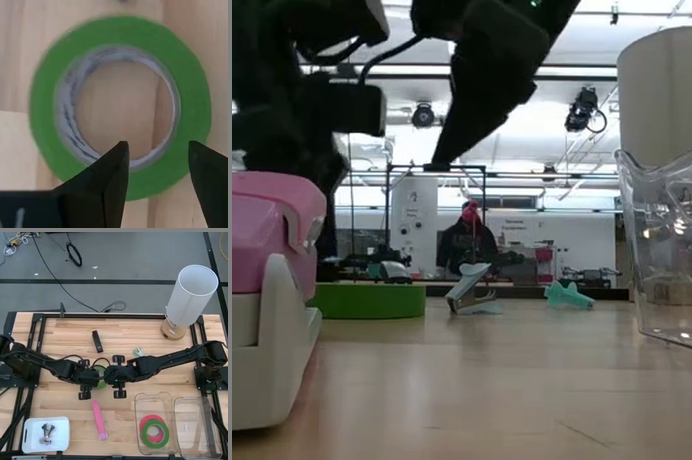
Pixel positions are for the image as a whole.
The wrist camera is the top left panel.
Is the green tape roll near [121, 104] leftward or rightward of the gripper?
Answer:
Left
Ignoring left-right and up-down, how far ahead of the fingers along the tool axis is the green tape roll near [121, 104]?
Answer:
5 centimeters
